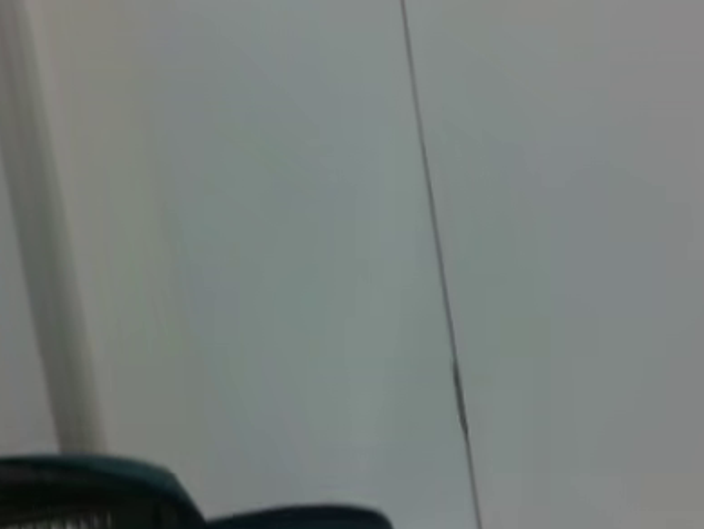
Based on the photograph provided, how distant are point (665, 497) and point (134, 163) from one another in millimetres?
625

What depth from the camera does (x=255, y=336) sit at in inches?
32.99

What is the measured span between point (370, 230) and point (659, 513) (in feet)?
0.810

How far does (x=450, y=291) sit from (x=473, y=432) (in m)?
0.082

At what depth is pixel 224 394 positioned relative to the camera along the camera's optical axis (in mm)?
908

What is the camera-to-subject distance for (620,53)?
1.576 feet

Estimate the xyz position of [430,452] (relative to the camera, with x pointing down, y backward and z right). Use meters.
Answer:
(0.114, -0.657, 0.048)

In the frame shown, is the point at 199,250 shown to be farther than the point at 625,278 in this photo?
Yes

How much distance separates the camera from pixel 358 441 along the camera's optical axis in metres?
0.730

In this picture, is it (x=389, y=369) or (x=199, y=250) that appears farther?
(x=199, y=250)

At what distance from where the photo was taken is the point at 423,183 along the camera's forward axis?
0.613 m

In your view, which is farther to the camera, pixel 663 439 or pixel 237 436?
pixel 237 436

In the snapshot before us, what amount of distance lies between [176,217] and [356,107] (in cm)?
31.6

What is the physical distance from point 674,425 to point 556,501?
0.331ft

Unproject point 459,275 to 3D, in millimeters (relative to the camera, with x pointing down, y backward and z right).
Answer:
(6, -600, 59)

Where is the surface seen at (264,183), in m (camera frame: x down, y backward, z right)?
(-0.057, -0.778, -0.062)

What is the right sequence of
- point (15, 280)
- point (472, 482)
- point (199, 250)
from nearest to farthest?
1. point (472, 482)
2. point (199, 250)
3. point (15, 280)

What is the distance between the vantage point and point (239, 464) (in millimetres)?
908

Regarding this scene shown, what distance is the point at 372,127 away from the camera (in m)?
0.645

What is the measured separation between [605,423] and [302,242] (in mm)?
283

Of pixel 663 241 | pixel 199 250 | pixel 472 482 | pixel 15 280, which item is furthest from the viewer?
pixel 15 280

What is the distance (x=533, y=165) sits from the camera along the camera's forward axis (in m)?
0.536

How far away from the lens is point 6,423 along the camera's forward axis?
1.436m
